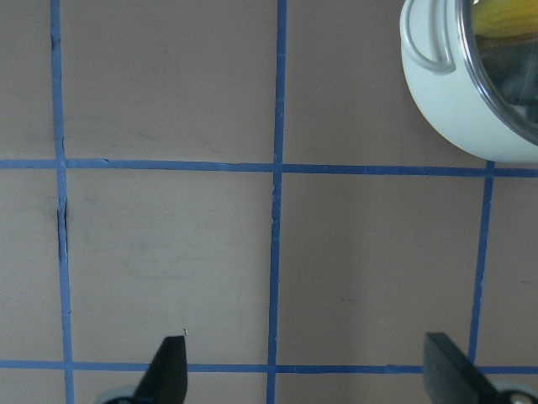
Prompt: how far from the corn are the gripper tips right now
Tell me briefly.
Response: roughly 34.7 centimetres

Prompt: Identify whether the pot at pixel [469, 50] is left or right of the gripper in the image. Answer in a sentence.
Response: That's right.

Prompt: Determine the axial distance between the fingertips and the pot. Tell me briefly.
Response: 14.8 centimetres or so.

